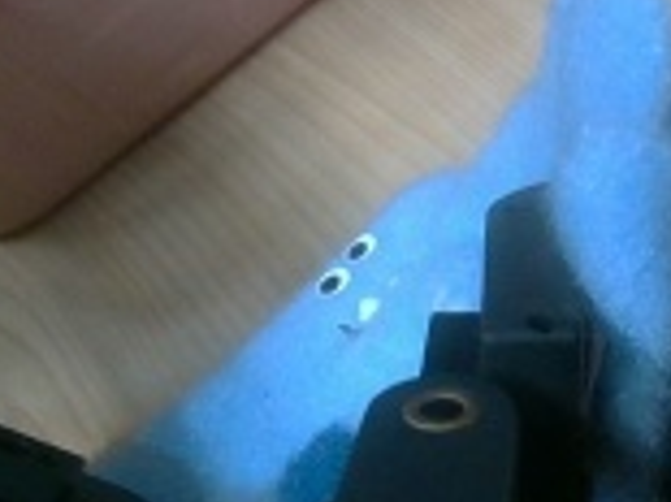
### Which is farther out, point <595, 127> or point <32, 157>?
Point <32, 157>.

### How far back from the lens is point <214, 119>?
28.7 centimeters.

### Out of point <612, 119> and point <409, 140>, which is closer in?
Point <612, 119>.

### How far off is point <214, 196> from whoever took this picture?
27.2 centimeters.

